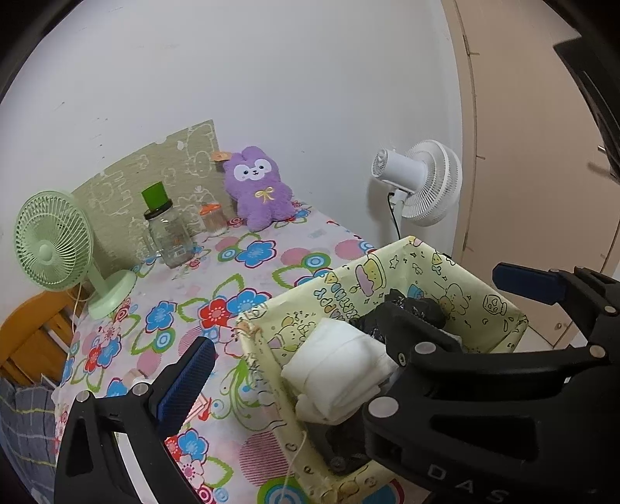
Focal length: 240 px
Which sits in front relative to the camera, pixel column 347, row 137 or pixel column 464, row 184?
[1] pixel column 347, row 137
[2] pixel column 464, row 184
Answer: [1]
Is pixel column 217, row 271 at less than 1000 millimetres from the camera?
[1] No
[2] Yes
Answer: [2]
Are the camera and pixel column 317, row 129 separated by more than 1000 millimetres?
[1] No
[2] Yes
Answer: [1]
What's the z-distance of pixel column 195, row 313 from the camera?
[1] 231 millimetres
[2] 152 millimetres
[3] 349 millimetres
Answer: [3]
